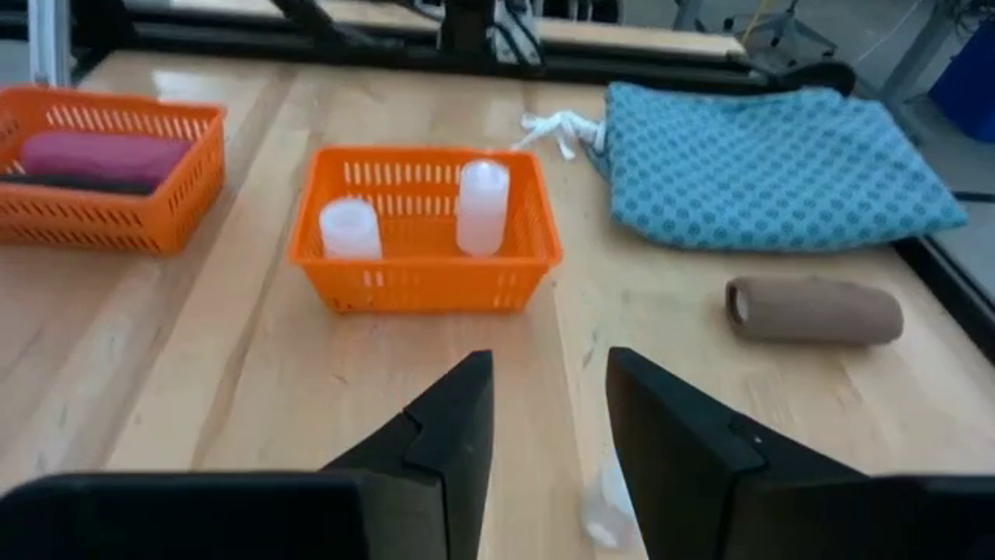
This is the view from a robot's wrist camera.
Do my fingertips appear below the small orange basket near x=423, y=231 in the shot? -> yes
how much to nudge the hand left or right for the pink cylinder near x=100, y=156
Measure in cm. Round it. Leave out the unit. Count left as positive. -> +28
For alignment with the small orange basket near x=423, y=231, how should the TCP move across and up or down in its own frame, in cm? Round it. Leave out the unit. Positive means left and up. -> (+7, -4)
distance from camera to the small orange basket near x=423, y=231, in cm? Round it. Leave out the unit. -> 37
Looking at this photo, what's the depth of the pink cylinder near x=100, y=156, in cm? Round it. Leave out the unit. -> 34
